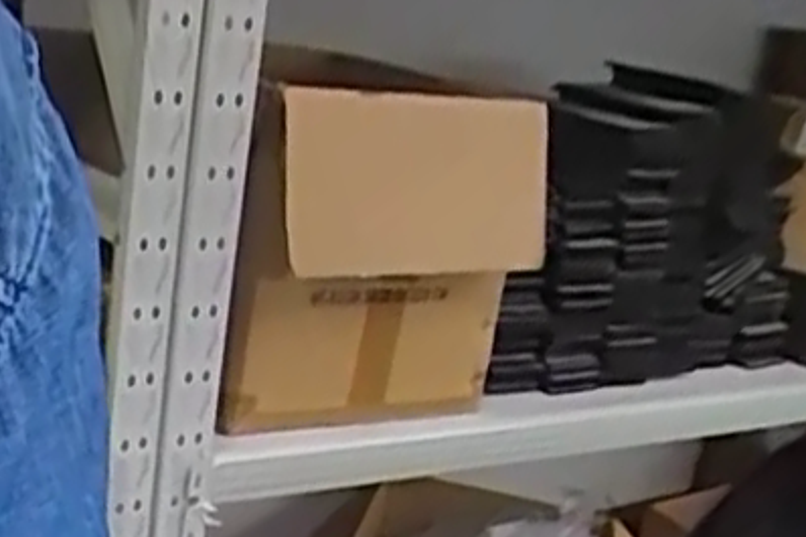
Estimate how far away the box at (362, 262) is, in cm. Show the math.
Edge pixels: (348, 53), (348, 423)
Physical span ≈ 35.3 cm
Span in the image = 423 - 53 = 370 px
Focal length ≈ 1290 px
Distance from the camera = focal length * physical span / span in the image = 1290 * 35.3 / 370 = 123.1 cm
